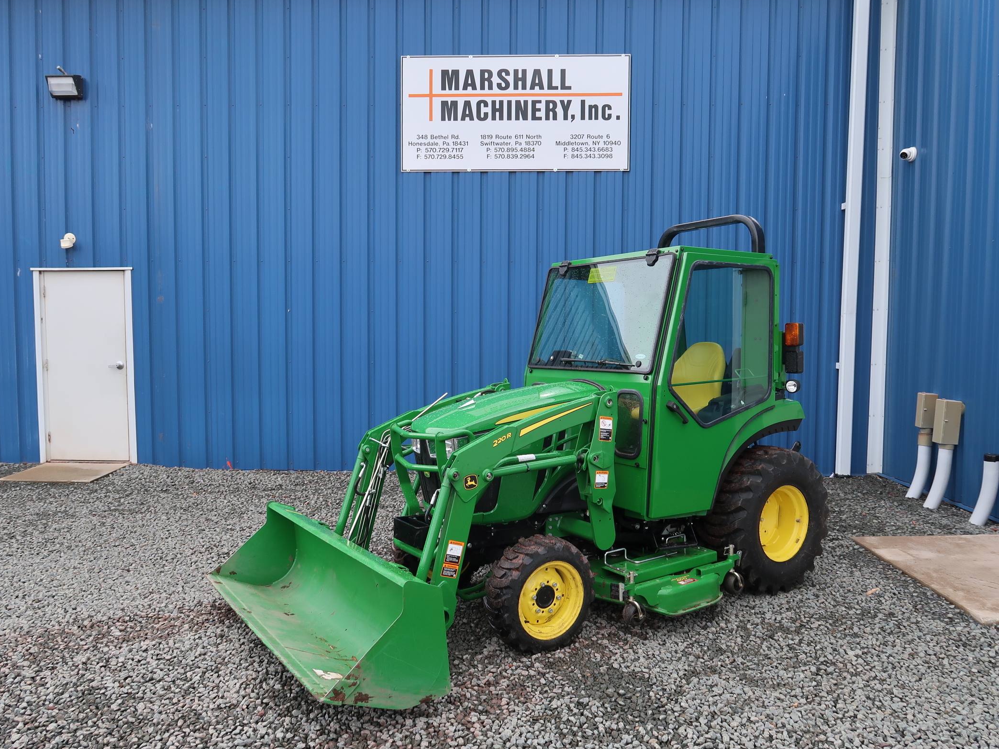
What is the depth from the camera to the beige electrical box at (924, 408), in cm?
640.6
